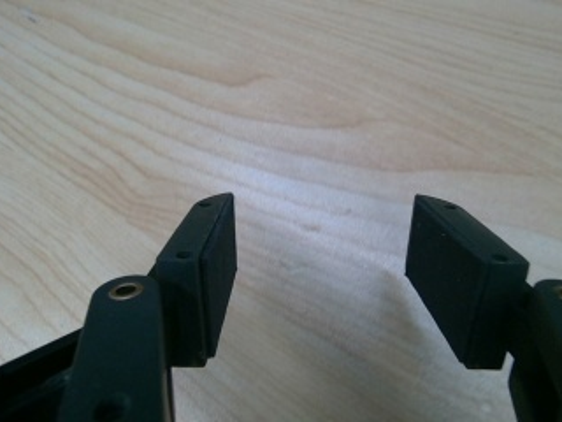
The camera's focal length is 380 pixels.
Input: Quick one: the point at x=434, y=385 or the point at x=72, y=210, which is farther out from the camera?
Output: the point at x=72, y=210
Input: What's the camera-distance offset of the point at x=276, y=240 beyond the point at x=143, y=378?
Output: around 79 mm
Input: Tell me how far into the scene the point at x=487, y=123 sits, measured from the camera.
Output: around 142 mm
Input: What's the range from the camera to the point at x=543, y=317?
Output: around 61 mm
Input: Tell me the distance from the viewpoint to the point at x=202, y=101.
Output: around 162 mm
